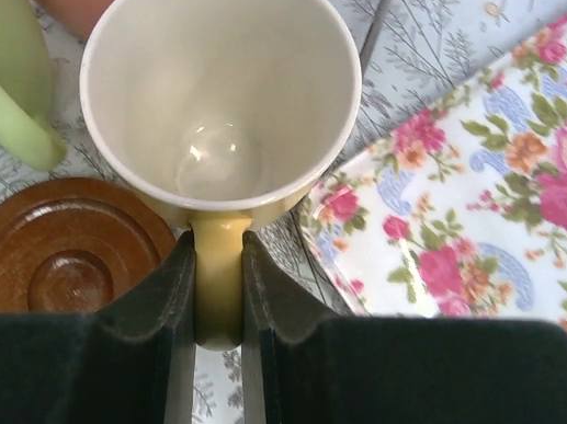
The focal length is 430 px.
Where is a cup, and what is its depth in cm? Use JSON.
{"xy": [219, 71], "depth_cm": 17.2}
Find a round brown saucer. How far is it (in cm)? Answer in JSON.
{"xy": [68, 243], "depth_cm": 20.8}
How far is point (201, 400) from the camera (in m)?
0.204
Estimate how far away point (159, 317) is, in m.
0.077
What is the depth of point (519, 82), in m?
0.248
